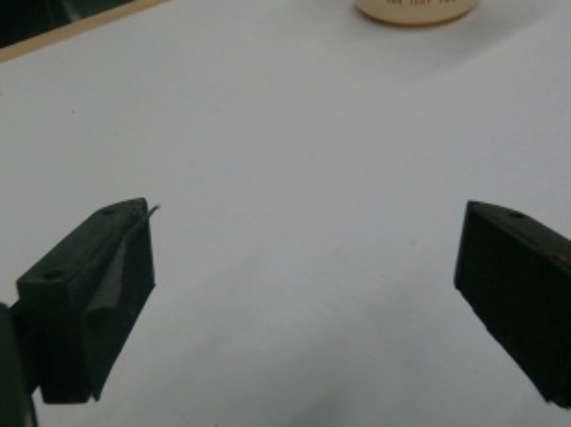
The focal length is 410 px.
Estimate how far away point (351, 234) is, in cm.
18.6
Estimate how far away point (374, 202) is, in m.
0.197
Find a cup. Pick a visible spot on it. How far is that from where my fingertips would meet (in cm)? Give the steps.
Where the fingertips would meet: pixel (299, 230), depth ~ 11.4 cm
Cup: pixel (418, 0), depth ~ 29.1 cm
Forward = object depth - fingertip depth = 29.1 - 11.4 = 17.7 cm
Right of the fingertips ~ 10.1 cm
Down from the fingertips ~ -15.4 cm
Distance = sqrt(forward**2 + right**2 + down**2) = sqrt(17.7**2 + 10.1**2 + (-15.4)**2) = 25.5 cm
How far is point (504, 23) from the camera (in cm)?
30.2
